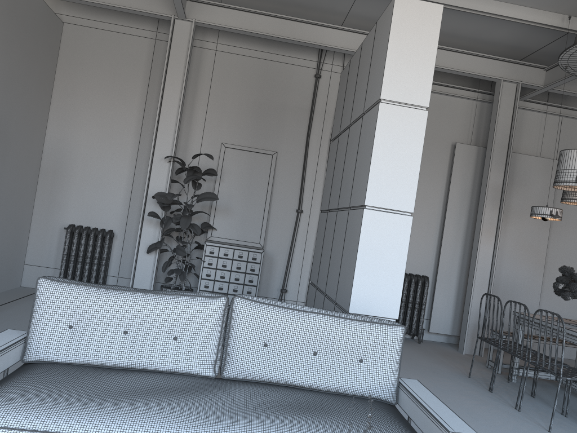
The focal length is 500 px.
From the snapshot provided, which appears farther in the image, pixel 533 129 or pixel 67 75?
pixel 533 129

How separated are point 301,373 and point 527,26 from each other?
5661 millimetres

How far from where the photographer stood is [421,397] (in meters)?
2.61

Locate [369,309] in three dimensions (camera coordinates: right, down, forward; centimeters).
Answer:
(62, 70, 378)

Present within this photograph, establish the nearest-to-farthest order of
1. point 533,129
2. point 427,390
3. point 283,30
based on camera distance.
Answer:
point 427,390
point 283,30
point 533,129

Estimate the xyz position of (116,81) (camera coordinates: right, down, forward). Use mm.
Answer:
(-2458, -1927, 7135)

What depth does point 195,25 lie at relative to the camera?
6695 mm

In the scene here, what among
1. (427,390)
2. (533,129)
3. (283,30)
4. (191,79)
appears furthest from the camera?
(533,129)

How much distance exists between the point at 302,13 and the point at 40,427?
626 centimetres

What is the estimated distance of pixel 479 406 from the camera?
15.1 ft

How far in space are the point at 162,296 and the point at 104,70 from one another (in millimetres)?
5445

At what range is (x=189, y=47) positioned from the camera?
654cm

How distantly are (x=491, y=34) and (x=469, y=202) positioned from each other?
237 cm

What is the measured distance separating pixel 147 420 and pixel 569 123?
7.96m

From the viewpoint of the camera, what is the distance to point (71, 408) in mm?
2063

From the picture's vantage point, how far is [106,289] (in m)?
2.67

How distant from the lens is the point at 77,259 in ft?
22.8

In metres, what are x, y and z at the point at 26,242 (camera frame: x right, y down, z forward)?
(-3.64, 0.36, 6.94)

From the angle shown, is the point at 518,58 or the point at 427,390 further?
the point at 518,58

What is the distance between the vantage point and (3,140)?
5.86 metres

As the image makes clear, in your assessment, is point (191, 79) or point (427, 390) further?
point (191, 79)

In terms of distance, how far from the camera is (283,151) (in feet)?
24.2

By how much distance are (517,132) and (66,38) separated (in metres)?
6.82
